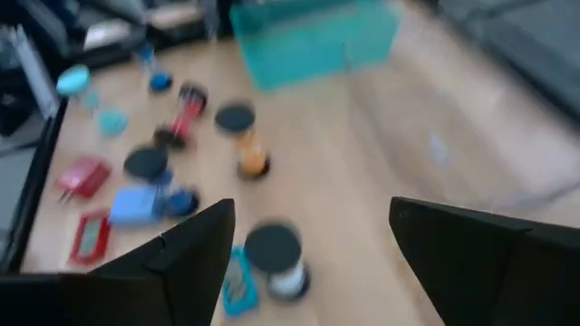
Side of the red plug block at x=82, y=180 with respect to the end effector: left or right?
Left, as far as I can tell.
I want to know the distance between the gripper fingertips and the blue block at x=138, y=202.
It measures 32.3 cm.
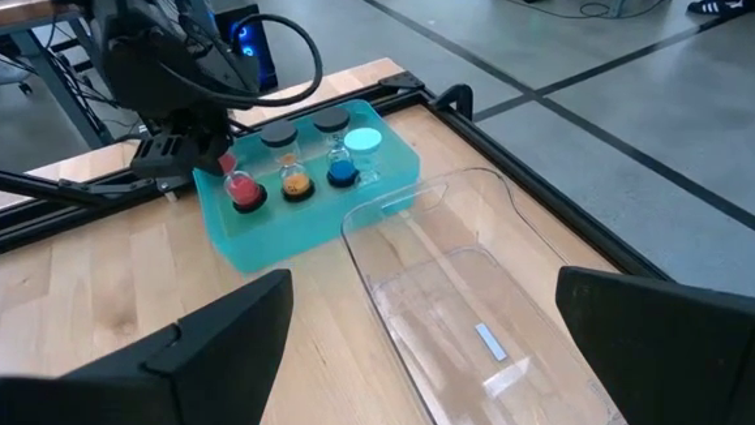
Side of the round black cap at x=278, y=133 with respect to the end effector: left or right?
Left, as far as I can tell.
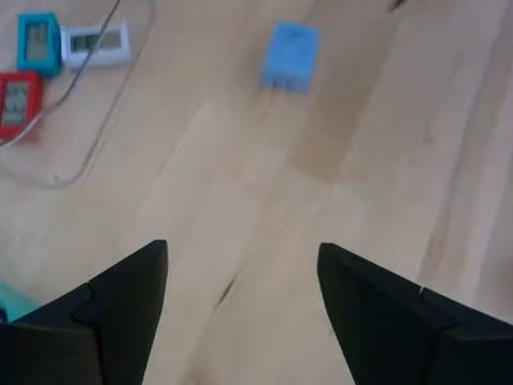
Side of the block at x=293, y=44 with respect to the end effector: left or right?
Right, as far as I can tell.
